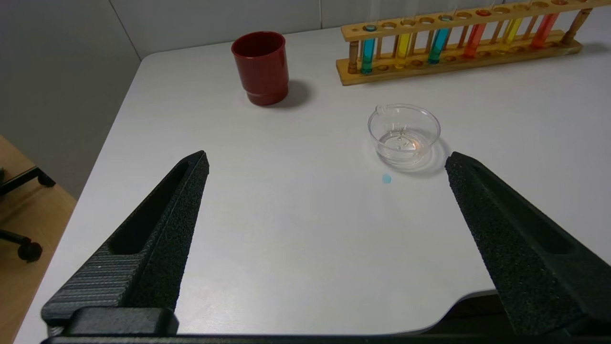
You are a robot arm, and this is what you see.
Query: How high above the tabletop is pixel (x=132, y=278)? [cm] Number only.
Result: 24.7
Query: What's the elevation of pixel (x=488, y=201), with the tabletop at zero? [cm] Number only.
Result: 22.8
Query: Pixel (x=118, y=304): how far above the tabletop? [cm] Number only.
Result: 24.9
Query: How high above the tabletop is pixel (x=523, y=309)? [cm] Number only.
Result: 22.5
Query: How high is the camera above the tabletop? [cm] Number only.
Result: 31.2
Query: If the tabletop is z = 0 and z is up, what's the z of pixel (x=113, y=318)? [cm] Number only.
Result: 25.0
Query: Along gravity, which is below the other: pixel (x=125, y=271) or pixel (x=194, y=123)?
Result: pixel (x=194, y=123)
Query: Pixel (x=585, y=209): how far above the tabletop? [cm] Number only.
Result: 0.0
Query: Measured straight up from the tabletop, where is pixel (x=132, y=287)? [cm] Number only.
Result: 24.7
